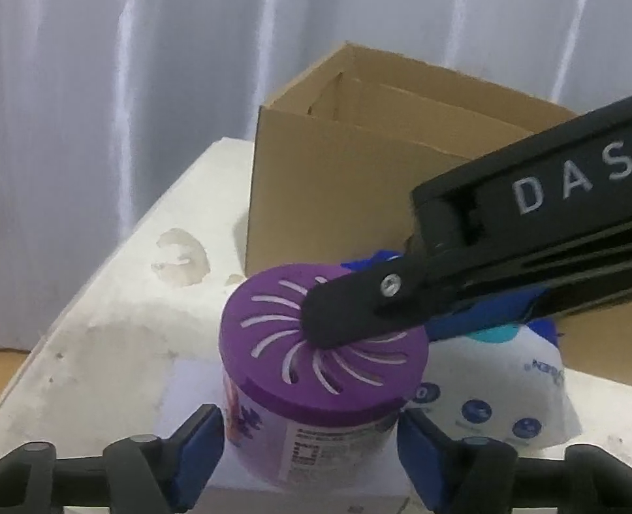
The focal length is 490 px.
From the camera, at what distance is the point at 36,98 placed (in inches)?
19.73

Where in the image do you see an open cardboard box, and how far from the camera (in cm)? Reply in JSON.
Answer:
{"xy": [343, 186], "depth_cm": 25.3}

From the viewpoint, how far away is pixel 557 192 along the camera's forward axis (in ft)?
0.24

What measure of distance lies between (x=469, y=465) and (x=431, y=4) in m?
0.53

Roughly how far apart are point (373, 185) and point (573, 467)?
187mm

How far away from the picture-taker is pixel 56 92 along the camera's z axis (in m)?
0.50

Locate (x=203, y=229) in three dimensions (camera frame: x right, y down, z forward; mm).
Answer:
(-82, -21, 349)

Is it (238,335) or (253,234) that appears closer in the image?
(238,335)

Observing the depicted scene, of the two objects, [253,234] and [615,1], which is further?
[615,1]

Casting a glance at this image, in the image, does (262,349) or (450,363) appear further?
(450,363)

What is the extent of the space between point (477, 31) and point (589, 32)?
142 mm

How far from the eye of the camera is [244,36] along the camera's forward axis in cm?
54.2

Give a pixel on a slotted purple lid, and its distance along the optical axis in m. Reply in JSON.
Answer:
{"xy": [270, 343], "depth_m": 0.117}

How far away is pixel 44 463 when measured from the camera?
77 mm

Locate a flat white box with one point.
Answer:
(309, 503)

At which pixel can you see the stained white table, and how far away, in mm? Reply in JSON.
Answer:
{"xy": [113, 330], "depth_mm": 258}

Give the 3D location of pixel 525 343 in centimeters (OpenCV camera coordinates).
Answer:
(10.5, 4.1, 22.5)

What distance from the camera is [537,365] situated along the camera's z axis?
217 millimetres

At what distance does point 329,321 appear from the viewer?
0.11m

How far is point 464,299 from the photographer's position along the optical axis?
0.309 feet

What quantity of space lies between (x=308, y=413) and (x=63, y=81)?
0.54 meters
